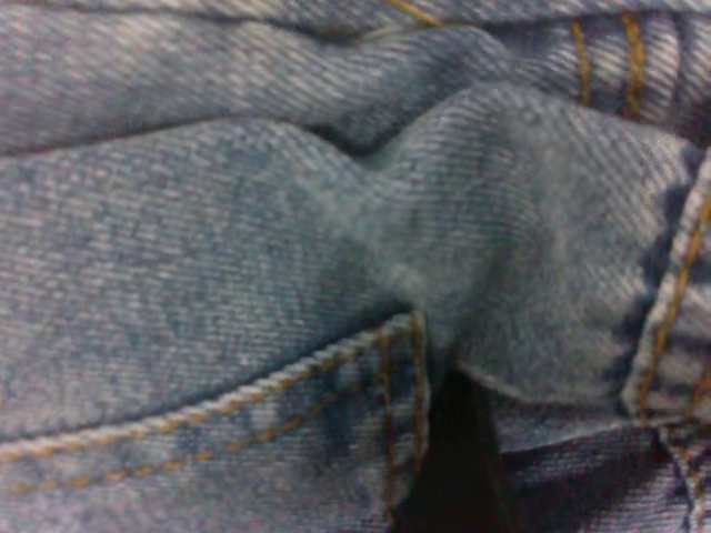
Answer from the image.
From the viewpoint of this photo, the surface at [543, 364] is 4 inches away.
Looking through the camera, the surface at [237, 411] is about 4 inches away.
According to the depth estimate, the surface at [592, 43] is 4 inches from the camera.
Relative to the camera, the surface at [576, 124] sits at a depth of 4 inches.
